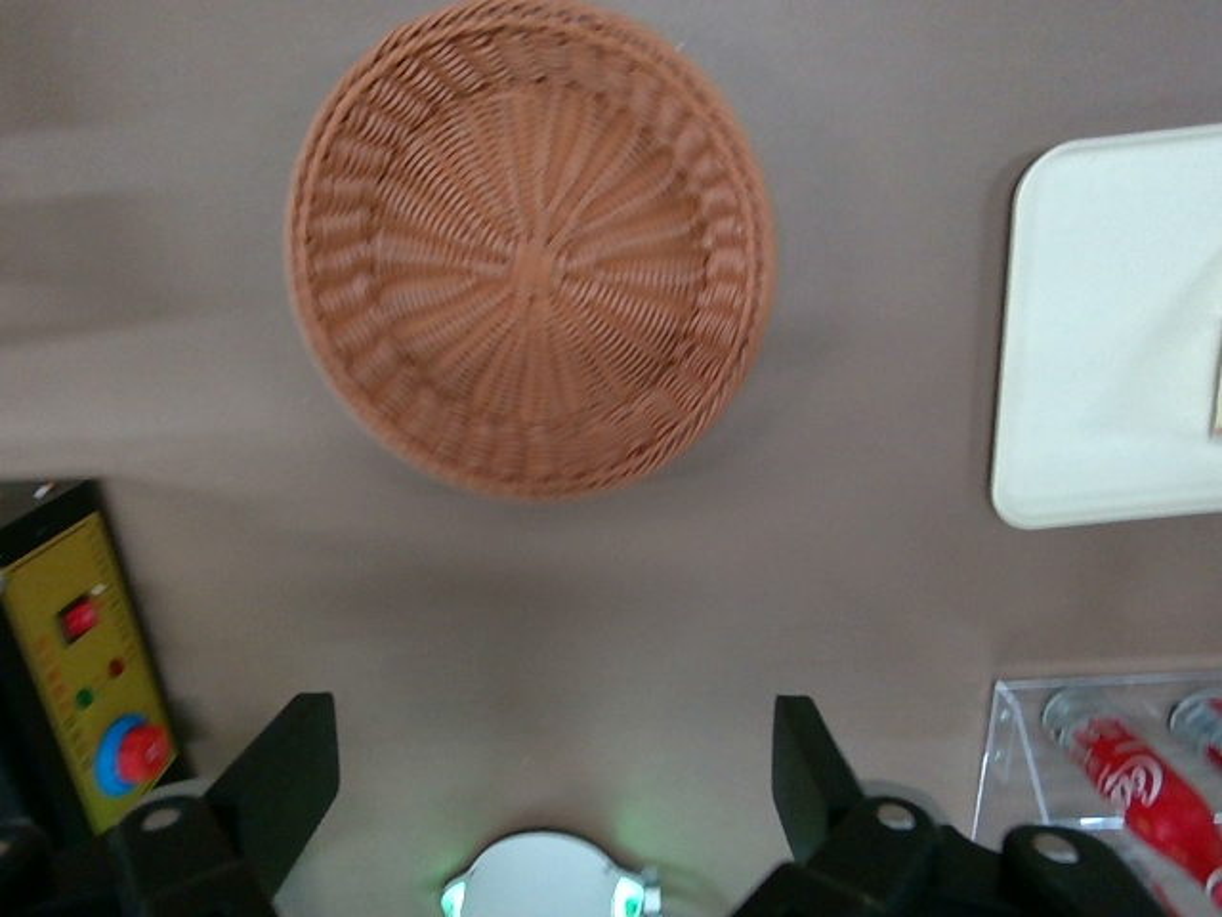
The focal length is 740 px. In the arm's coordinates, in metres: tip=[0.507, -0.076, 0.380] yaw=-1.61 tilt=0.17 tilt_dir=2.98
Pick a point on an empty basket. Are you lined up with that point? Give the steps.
Empty basket: at (529, 249)
Spot straight below the gripper: (605, 368)
Offset right in the image ≈ -0.048 m
Offset up in the image ≈ 0.079 m
Image right, in the arm's axes = (cos(yaw), sin(yaw)) = (cos(-1.61), sin(-1.61)) = (-0.039, -0.999)
Image up, in the arm's axes = (-sin(yaw), cos(yaw)) = (0.999, -0.039)
Move = offset right × image right + offset up × image up = -0.048 × (-0.039, -0.999) + 0.079 × (0.999, -0.039) = (0.081, 0.045) m
Goal = tip + move = (0.507, -0.076) + (0.081, 0.045) = (0.588, -0.031) m
Length of the move = √(0.081² + 0.045²) = 0.093 m
Lined up (within 0.02 m)? 0.093 ≥ 0.02, so no
